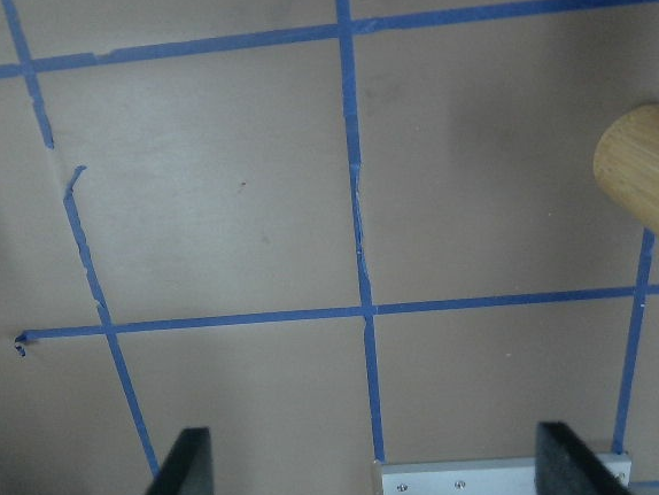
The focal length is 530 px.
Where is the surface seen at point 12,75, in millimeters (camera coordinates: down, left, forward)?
(-133, 246, 411)

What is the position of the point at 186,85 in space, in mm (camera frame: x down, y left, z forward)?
(-124, 109, 408)

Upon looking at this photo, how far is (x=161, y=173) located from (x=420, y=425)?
1.131 feet

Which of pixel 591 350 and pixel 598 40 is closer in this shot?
pixel 598 40

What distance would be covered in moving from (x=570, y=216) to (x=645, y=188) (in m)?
0.097

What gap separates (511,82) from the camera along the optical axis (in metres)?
0.396

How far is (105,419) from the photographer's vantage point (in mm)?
553

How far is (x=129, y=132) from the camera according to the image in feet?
1.397

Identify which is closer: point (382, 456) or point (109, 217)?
point (109, 217)

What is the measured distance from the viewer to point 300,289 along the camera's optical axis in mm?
478

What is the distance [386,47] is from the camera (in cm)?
39.0

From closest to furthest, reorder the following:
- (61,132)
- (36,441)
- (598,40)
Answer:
(598,40) < (61,132) < (36,441)

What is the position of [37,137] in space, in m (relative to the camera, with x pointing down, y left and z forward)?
(-0.089, 0.236, 0.431)

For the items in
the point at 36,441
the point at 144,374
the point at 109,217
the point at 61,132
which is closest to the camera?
the point at 61,132

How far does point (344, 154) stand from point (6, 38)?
10.65 inches

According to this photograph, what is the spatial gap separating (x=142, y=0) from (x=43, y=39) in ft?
0.277

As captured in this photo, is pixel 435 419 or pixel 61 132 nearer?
pixel 61 132

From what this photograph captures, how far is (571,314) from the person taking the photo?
0.475 m

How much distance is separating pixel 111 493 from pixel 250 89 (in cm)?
47.7

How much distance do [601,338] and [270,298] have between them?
0.989 feet

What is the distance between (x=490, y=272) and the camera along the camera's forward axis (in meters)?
0.462

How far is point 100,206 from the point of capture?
453 mm

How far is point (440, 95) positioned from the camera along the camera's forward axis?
40.2 cm
